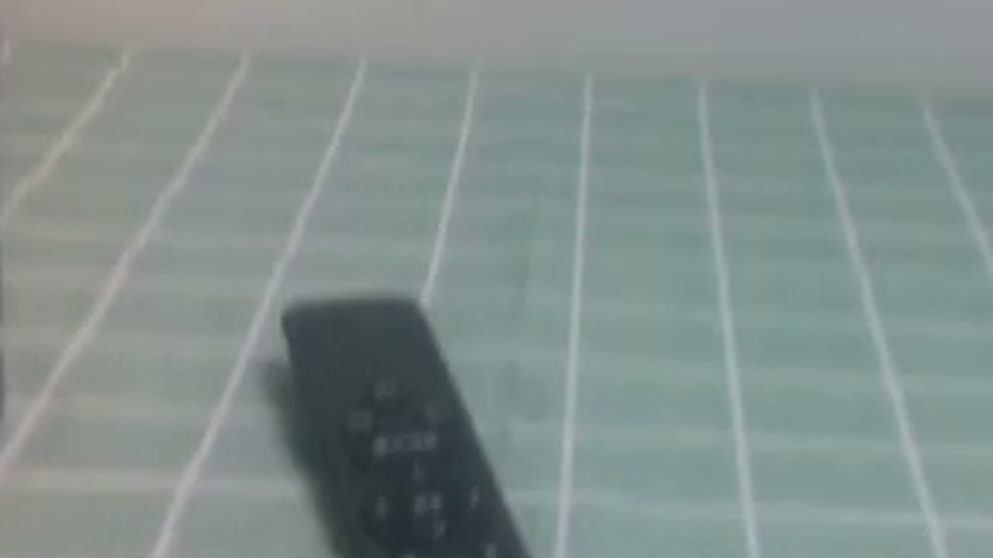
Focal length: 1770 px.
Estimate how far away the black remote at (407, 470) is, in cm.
45.9
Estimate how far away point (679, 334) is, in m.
0.572
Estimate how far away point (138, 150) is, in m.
0.675
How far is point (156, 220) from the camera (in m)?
0.621
